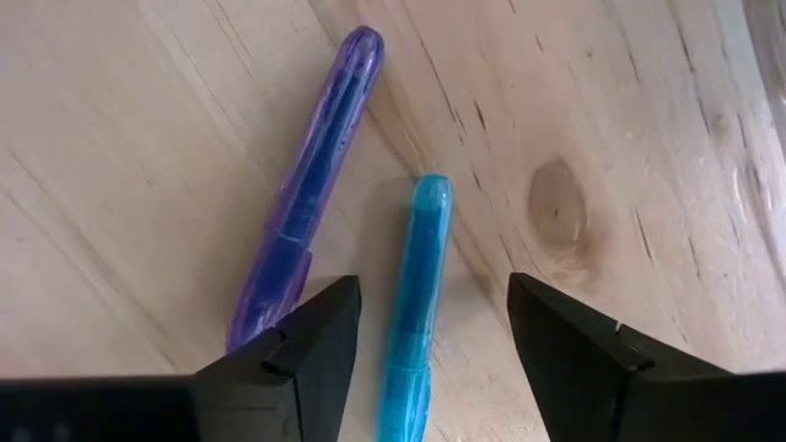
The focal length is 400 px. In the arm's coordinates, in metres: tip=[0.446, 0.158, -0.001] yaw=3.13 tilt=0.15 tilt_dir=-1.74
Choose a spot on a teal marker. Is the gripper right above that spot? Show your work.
Teal marker: at (413, 295)
Spot straight below the gripper: (438, 287)
Error right in the picture ≈ -0.007 m
Error up in the picture ≈ -0.001 m
Picture right, in the arm's axes = (cos(yaw), sin(yaw)) = (cos(3.13), sin(3.13)) = (-1.000, 0.012)
Picture up, in the arm's axes = (-sin(yaw), cos(yaw)) = (-0.012, -1.000)
Move = error right × picture right + error up × picture up = -0.007 × (-1.000, 0.012) + (-0.001) × (-0.012, -1.000) = (0.007, 0.001) m
Target = tip + move = (0.446, 0.158) + (0.007, 0.001) = (0.453, 0.159) m
Length of the move = √(0.007² + 0.001²) = 0.007 m
Lined up (within 0.02 m)? 0.007 < 0.02, so yes
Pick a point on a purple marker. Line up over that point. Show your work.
Purple marker: at (305, 190)
Spot straight below the gripper: (438, 287)
Error right in the picture ≈ -0.034 m
Error up in the picture ≈ 0.028 m
Picture right, in the arm's axes = (cos(yaw), sin(yaw)) = (cos(3.13), sin(3.13)) = (-1.000, 0.012)
Picture up, in the arm's axes = (-sin(yaw), cos(yaw)) = (-0.012, -1.000)
Move = error right × picture right + error up × picture up = -0.034 × (-1.000, 0.012) + 0.028 × (-0.012, -1.000) = (0.034, -0.028) m
Target = tip + move = (0.446, 0.158) + (0.034, -0.028) = (0.480, 0.130) m
Length of the move = √(0.034² + (-0.028)²) = 0.044 m
Lined up to begin with (within 0.02 m)? 0.044 ≥ 0.02, so no
